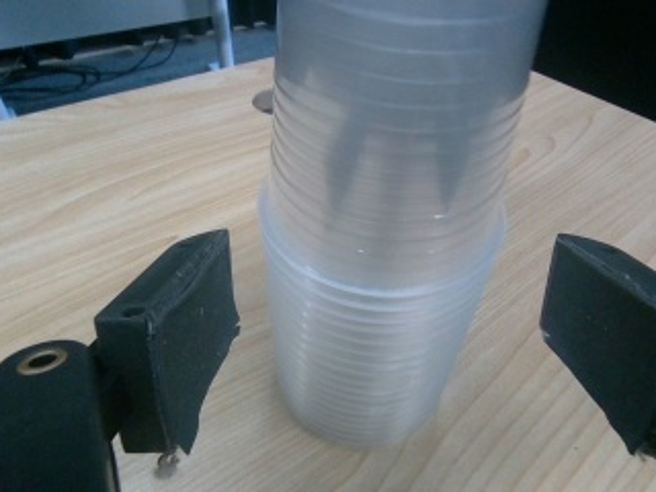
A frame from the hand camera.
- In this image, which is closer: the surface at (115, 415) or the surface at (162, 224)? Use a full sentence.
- Comparing the surface at (115, 415) and the surface at (162, 224), the smaller distance from the camera belongs to the surface at (115, 415).
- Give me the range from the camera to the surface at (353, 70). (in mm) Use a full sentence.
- The scene depth at the surface at (353, 70) is 82 millimeters.
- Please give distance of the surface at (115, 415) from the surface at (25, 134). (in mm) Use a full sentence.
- The vector from the surface at (115, 415) to the surface at (25, 134) has a length of 332 millimeters.
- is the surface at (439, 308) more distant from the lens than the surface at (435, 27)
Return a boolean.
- True
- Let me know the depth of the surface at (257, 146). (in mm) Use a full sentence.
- In this image, the depth of the surface at (257, 146) is roughly 323 millimeters.
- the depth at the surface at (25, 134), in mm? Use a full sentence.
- In camera coordinates, the surface at (25, 134) has a depth of 324 millimeters.
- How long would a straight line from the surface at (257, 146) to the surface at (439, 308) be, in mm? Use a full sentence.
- The distance of the surface at (257, 146) from the surface at (439, 308) is about 238 millimeters.
